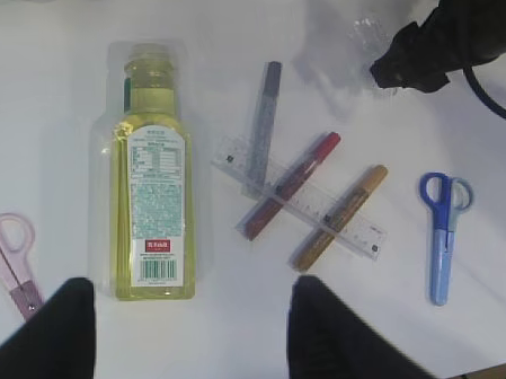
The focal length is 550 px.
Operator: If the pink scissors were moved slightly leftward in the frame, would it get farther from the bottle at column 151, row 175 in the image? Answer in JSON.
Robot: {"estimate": "yes"}
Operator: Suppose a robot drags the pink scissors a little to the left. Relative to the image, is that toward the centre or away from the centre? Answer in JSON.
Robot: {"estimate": "away from the centre"}
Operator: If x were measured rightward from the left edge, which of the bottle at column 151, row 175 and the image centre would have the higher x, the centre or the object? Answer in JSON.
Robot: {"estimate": "the centre"}
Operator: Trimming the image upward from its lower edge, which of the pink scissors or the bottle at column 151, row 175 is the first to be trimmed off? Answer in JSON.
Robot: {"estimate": "the pink scissors"}
